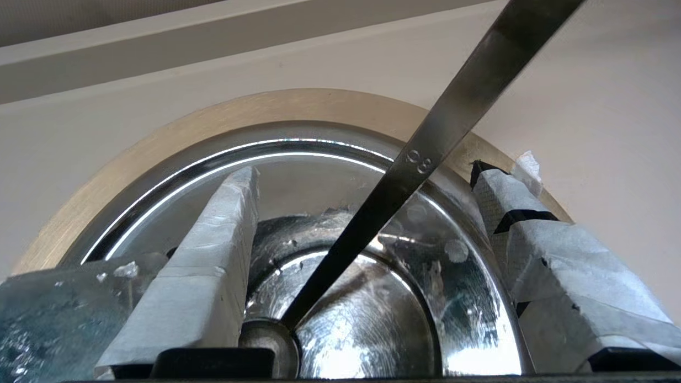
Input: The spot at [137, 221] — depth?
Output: 17.9 centimetres
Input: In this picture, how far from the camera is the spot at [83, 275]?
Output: 13.9 centimetres
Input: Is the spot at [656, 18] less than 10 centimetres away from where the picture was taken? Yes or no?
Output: no
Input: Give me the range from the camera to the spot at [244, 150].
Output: 19.4 centimetres
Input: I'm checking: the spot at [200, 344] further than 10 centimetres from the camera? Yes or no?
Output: no
